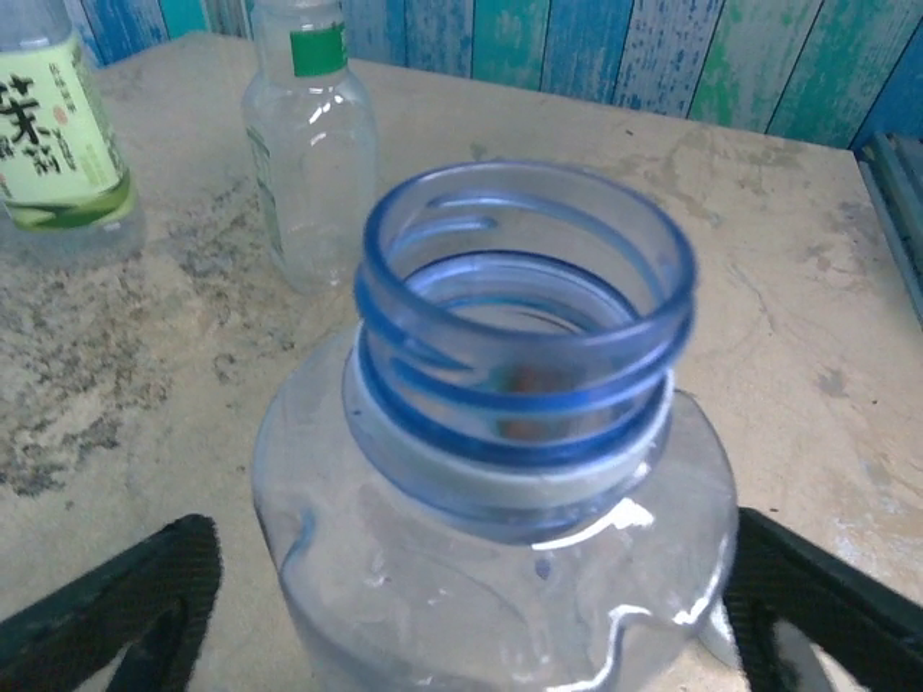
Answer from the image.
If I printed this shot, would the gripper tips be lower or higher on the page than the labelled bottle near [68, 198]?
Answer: lower
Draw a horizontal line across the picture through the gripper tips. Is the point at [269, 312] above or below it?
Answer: above
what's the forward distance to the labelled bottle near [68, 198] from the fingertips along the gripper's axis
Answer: 22.4 centimeters
